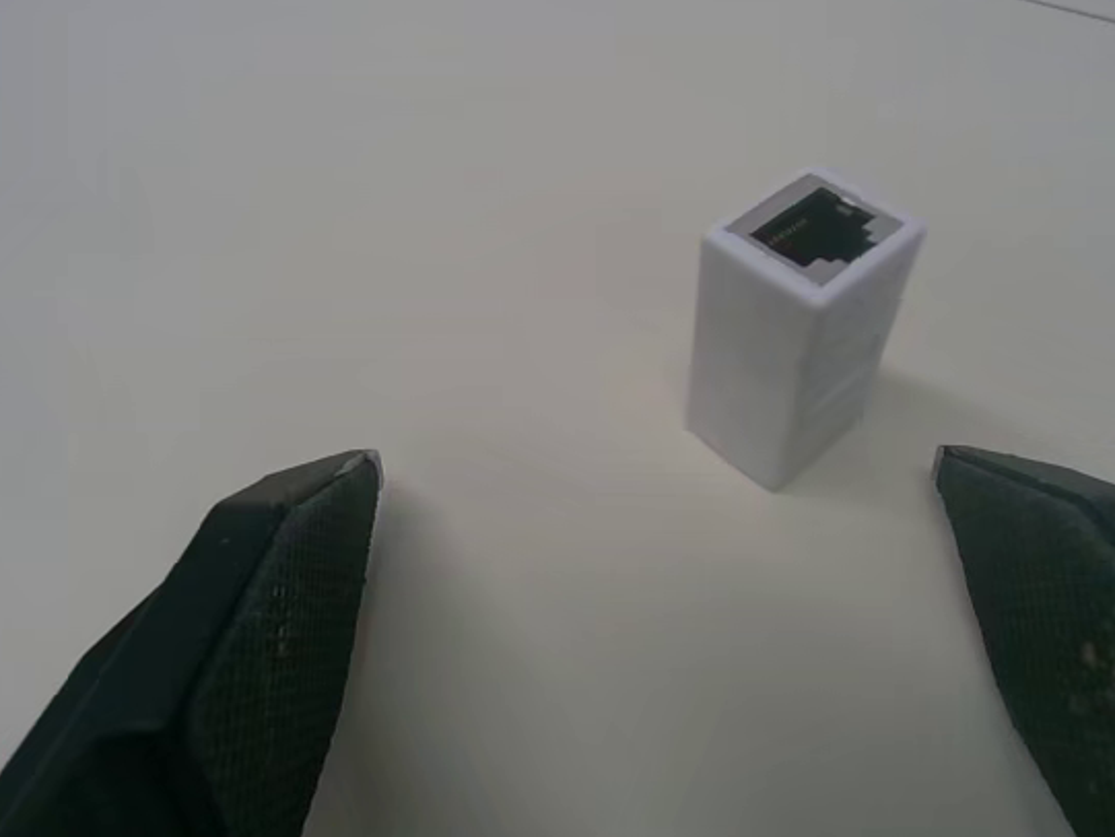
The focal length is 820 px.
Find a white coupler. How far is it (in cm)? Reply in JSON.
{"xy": [804, 324], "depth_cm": 8.7}
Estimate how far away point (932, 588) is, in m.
0.100
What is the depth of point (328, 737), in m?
0.079
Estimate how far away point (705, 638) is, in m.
0.097
